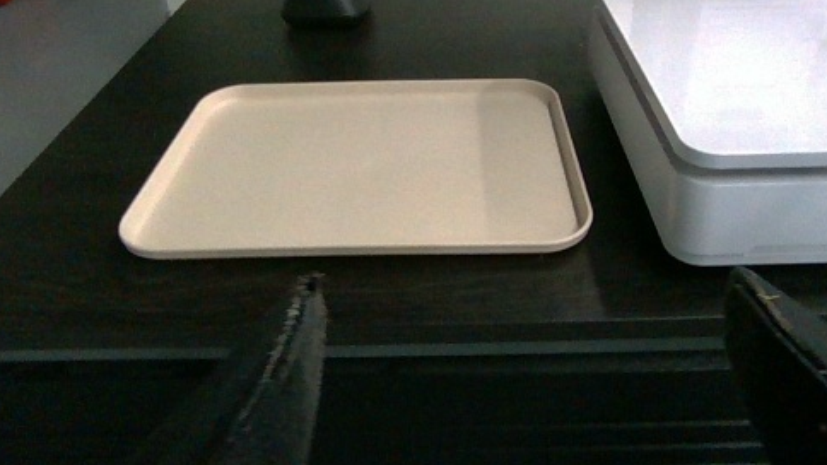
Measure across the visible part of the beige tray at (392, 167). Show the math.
Actual size ≈ 30.4 cm
Endpoints: (153, 171), (579, 164)
Size in pixels = √((579 − 153)² + (171 − 164)²) = 426 px
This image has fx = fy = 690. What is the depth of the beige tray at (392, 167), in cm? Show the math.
Depth = focal length × actual size / size in pixels = 690 × 30.4 / 426 = 49.2 cm
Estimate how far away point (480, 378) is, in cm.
38.6
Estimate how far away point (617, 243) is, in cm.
42.8
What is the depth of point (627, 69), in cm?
47.0
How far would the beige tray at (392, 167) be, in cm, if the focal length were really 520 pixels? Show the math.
Depth = focal length × actual size / size in pixels = 520 × 30.4 / 426 = 37.1 cm
